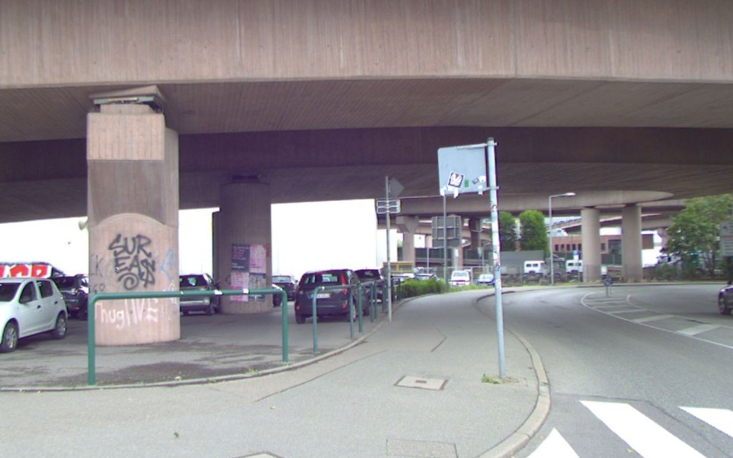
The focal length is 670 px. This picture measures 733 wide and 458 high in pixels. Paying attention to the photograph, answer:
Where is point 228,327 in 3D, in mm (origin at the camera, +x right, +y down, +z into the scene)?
(-3643, 2495, 17234)

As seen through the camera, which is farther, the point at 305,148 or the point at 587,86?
the point at 305,148

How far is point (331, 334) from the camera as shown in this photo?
1430 centimetres

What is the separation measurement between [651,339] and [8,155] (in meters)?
20.3

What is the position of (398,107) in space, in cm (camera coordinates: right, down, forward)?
(72, -284, 1677)

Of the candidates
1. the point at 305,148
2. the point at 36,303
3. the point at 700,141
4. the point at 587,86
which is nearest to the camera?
the point at 36,303

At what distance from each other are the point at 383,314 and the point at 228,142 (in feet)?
29.0

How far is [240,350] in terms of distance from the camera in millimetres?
11293

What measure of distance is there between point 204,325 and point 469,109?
915 centimetres

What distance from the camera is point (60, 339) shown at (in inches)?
607

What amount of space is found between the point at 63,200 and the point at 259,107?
15636mm

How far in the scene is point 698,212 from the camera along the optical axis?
286ft

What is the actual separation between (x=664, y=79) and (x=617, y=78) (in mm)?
1187

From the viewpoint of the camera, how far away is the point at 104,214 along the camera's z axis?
43.7 feet

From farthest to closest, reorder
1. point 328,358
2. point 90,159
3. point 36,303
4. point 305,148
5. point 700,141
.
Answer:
1. point 700,141
2. point 305,148
3. point 36,303
4. point 90,159
5. point 328,358

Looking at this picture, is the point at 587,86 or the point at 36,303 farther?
the point at 587,86

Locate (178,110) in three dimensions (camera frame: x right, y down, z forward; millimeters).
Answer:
(-4218, -2570, 14673)

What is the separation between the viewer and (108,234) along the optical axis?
13.3 m

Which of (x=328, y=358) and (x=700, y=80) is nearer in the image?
(x=328, y=358)

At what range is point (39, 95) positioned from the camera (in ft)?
41.9

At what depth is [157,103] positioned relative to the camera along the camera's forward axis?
13356 mm

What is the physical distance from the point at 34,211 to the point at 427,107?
20.6 meters

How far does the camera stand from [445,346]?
38.6ft
